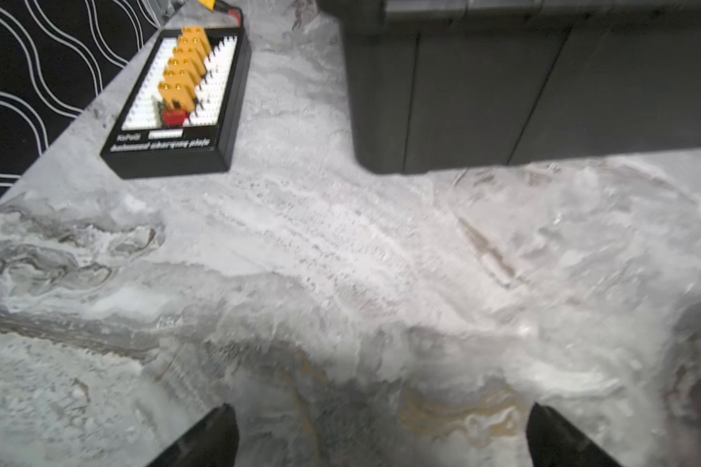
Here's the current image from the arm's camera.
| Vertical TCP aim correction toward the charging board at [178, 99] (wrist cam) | up |
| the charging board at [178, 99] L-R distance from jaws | left: 5.3 in |
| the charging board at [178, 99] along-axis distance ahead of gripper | 6.3 in |
